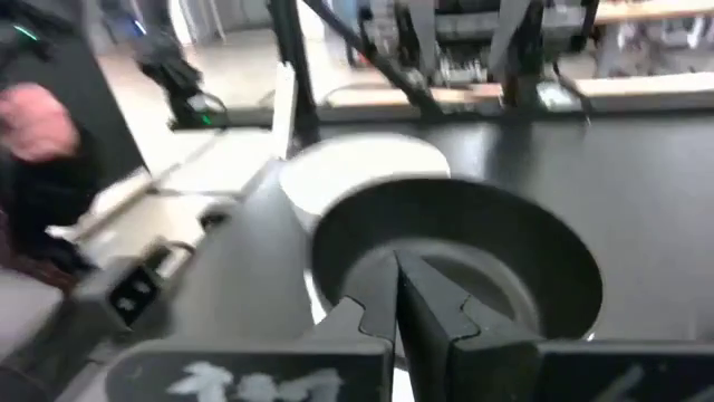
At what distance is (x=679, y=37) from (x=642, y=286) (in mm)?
3504

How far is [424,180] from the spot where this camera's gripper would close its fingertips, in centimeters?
15.4

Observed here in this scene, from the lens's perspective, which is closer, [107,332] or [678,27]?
[107,332]

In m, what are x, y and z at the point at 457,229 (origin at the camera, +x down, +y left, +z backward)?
(0.019, -0.072, -0.260)

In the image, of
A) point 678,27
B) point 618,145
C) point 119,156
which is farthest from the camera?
point 678,27

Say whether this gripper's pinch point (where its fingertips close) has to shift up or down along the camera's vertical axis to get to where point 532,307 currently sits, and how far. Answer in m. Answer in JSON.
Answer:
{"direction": "down", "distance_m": 0.045}

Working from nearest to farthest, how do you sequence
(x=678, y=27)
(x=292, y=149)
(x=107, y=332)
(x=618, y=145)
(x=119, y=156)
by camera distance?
(x=107, y=332), (x=618, y=145), (x=292, y=149), (x=119, y=156), (x=678, y=27)

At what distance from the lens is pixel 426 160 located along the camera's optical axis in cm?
36.2

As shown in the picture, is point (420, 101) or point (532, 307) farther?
point (420, 101)

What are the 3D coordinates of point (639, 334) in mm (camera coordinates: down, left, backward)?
(87, -186, -237)

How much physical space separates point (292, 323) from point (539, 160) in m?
0.347

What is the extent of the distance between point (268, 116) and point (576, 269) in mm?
576

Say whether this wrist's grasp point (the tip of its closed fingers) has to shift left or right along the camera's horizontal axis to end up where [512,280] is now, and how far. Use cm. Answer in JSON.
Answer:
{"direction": "right", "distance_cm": 9.0}

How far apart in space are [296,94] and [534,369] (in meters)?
0.599

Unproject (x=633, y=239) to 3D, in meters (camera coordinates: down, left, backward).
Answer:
(0.032, -0.237, -0.309)

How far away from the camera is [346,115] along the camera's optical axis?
619 mm

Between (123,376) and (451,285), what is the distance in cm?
6.2

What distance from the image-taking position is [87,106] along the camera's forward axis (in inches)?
81.78

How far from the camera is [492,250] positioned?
0.818 feet

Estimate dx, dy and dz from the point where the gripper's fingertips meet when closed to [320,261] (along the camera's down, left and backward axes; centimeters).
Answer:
(1.6, 3.2, -9.9)

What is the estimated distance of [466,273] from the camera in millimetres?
247

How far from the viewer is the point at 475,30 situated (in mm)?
277

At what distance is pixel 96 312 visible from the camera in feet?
0.849

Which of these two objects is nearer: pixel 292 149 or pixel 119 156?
pixel 292 149

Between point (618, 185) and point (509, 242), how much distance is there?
0.224 metres

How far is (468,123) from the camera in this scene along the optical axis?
21.85 inches

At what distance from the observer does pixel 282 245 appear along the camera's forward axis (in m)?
0.354
